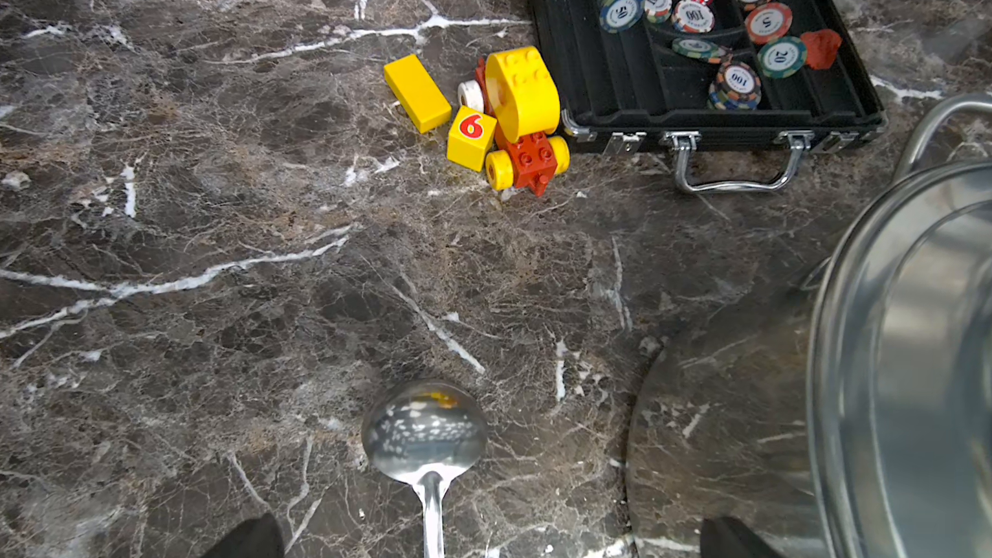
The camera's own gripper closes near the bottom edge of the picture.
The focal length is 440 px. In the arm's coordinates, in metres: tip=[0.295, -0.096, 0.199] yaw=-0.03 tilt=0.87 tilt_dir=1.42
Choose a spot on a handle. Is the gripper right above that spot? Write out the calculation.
Handle: at (432, 483)
Spot straight below the gripper: (446, 500)
Gap right in the image ≈ -0.010 m
Gap up in the image ≈ 0.010 m
Image right, in the arm's axes = (cos(yaw), sin(yaw)) = (cos(-0.03), sin(-0.03)) = (1.000, -0.030)
Image up, in the arm's axes = (-sin(yaw), cos(yaw)) = (0.030, 1.000)
Move = gap right × image right + gap up × image up = -0.010 × (1.000, -0.030) + 0.010 × (0.030, 1.000) = (-0.010, 0.010) m
Goal = tip + move = (0.295, -0.096) + (-0.010, 0.010) = (0.285, -0.086) m
Distance to move = √((-0.010)² + 0.010²) = 0.014 m
Lined up (within 0.02 m)? 0.014 < 0.02, so yes
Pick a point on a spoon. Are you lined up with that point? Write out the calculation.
Spoon: at (424, 432)
Spot straight below the gripper: (446, 500)
Gap right in the image ≈ -0.016 m
Gap up in the image ≈ 0.035 m
Image right, in the arm's axes = (cos(yaw), sin(yaw)) = (cos(-0.03), sin(-0.03)) = (1.000, -0.030)
Image up, in the arm's axes = (-sin(yaw), cos(yaw)) = (0.030, 1.000)
Move = gap right × image right + gap up × image up = -0.016 × (1.000, -0.030) + 0.035 × (0.030, 1.000) = (-0.015, 0.035) m
Goal = tip + move = (0.295, -0.096) + (-0.015, 0.035) = (0.280, -0.061) m
Distance to move = √((-0.015)² + 0.035²) = 0.038 m
Lined up (within 0.02 m)? 0.038 ≥ 0.02, so no
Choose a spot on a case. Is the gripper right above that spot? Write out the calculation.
Case: at (657, 108)
Spot straight below the gripper: (446, 500)
Gap right in the image ≈ 0.166 m
Gap up in the image ≈ 0.282 m
Image right, in the arm's axes = (cos(yaw), sin(yaw)) = (cos(-0.03), sin(-0.03)) = (1.000, -0.030)
Image up, in the arm's axes = (-sin(yaw), cos(yaw)) = (0.030, 1.000)
Move = gap right × image right + gap up × image up = 0.166 × (1.000, -0.030) + 0.282 × (0.030, 1.000) = (0.174, 0.277) m
Goal = tip + move = (0.295, -0.096) + (0.174, 0.277) = (0.469, 0.181) m
Distance to move = √(0.174² + 0.277²) = 0.327 m
Lined up (within 0.02 m)? 0.327 ≥ 0.02, so no
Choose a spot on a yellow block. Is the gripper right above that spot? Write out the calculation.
Yellow block: at (411, 83)
Spot straight below the gripper: (446, 500)
Gap right in the image ≈ -0.040 m
Gap up in the image ≈ 0.285 m
Image right, in the arm's axes = (cos(yaw), sin(yaw)) = (cos(-0.03), sin(-0.03)) = (1.000, -0.030)
Image up, in the arm's axes = (-sin(yaw), cos(yaw)) = (0.030, 1.000)
Move = gap right × image right + gap up × image up = -0.040 × (1.000, -0.030) + 0.285 × (0.030, 1.000) = (-0.031, 0.286) m
Goal = tip + move = (0.295, -0.096) + (-0.031, 0.286) = (0.264, 0.190) m
Distance to move = √((-0.031)² + 0.286²) = 0.288 m
Lined up (within 0.02 m)? 0.288 ≥ 0.02, so no
